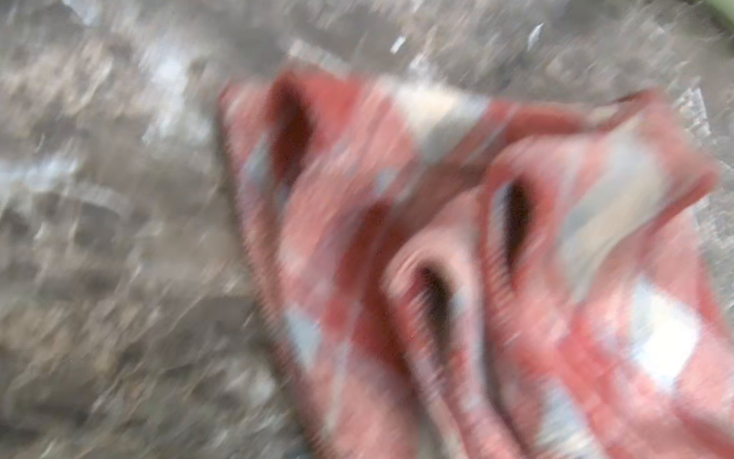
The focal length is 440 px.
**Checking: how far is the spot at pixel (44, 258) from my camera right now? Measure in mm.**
The estimated depth of the spot at pixel (44, 258) from the camera is 127 millimeters.

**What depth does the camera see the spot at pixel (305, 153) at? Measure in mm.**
From the viewpoint of this photo, the spot at pixel (305, 153) is 150 millimeters away.

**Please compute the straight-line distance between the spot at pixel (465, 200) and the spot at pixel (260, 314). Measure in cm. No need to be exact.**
The distance separating the spot at pixel (465, 200) and the spot at pixel (260, 314) is roughly 8 centimeters.

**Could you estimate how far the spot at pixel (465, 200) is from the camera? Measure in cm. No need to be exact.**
The range from the camera to the spot at pixel (465, 200) is 14 centimeters.

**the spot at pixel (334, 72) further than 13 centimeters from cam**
Yes

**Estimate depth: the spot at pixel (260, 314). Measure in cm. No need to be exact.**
The camera sees the spot at pixel (260, 314) at a depth of 15 centimeters.

